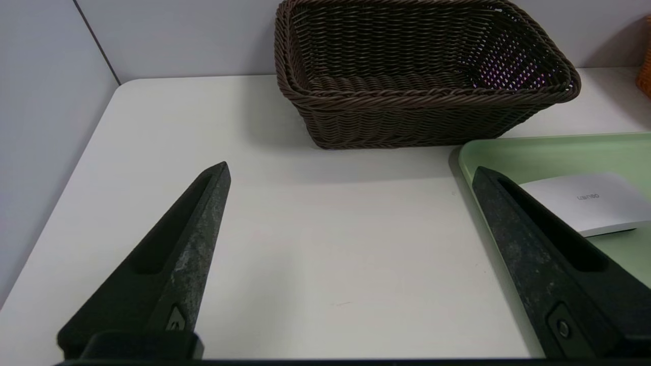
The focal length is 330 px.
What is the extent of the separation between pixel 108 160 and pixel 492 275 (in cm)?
41.7

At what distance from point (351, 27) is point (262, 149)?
195 mm

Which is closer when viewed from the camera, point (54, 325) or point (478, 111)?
point (54, 325)

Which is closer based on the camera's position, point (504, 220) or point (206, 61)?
point (504, 220)

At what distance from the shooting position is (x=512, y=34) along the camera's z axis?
39.3 cm

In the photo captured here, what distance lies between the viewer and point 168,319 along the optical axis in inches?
2.79

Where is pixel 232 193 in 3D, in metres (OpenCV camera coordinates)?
(-0.097, 0.008, 0.344)

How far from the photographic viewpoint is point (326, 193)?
1.131ft

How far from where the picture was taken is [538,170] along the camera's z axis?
369 mm

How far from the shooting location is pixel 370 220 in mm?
326

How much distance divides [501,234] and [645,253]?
0.320m

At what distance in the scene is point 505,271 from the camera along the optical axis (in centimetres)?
29.3

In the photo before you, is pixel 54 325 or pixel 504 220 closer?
pixel 504 220

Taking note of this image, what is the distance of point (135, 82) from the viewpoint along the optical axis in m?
0.465

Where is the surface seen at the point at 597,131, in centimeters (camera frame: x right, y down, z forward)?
(35.3, -6.9, 42.0)

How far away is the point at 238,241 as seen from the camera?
308 mm

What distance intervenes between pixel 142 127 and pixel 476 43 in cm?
44.9

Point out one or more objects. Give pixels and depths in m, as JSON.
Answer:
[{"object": "pale green tray", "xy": [549, 152], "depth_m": 0.387}, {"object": "white worktop", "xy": [325, 244], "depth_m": 0.307}, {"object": "dark brown basket", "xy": [422, 106], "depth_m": 0.298}, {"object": "white flat box", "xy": [589, 201], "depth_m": 0.302}]
